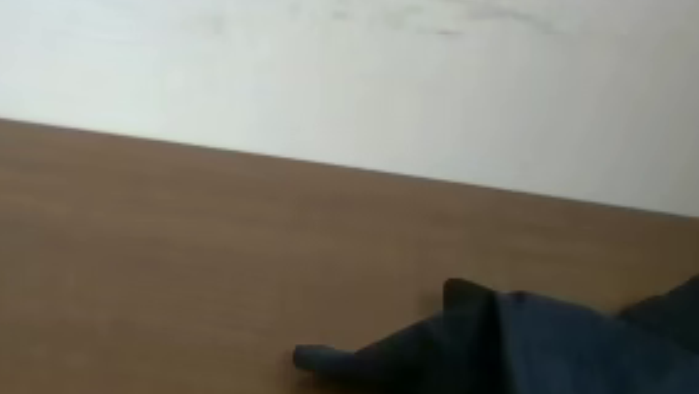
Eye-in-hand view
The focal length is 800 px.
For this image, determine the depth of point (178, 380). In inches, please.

15 in

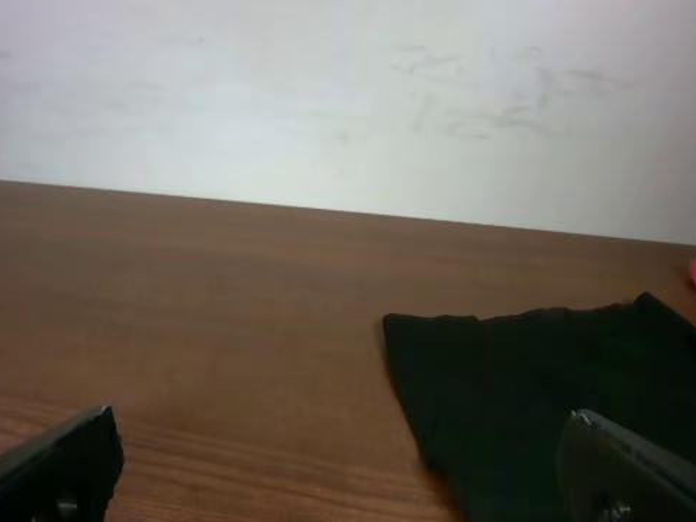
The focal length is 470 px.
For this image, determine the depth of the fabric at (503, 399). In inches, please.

13 in

